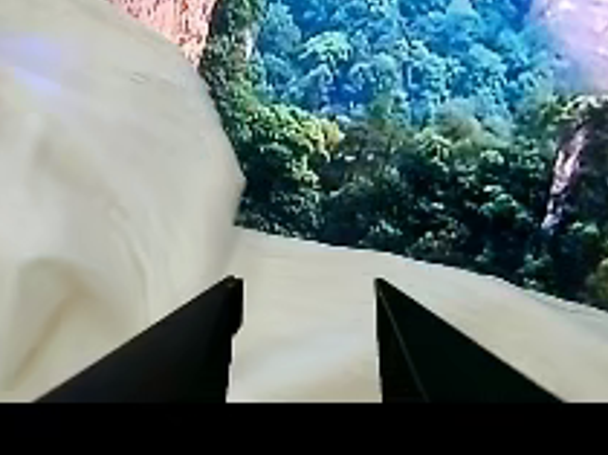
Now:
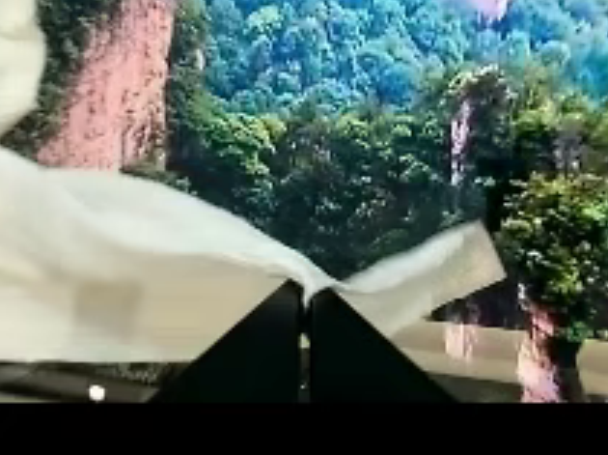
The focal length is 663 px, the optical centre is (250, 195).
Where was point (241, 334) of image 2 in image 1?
on the gripper
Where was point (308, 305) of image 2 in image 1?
on the gripper
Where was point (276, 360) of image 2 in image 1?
on the gripper
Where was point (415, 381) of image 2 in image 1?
on the gripper
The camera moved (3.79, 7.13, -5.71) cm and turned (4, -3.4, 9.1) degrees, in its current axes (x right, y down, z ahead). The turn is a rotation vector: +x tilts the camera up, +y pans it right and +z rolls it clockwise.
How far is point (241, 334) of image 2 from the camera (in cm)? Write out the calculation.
Match in image 1: it moves with the camera, so can't triangulate
Depth by eye ≈ 12.8 cm
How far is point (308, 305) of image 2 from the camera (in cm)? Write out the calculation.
Match in image 1: it moves with the camera, so can't triangulate
Depth by eye ≈ 14.7 cm
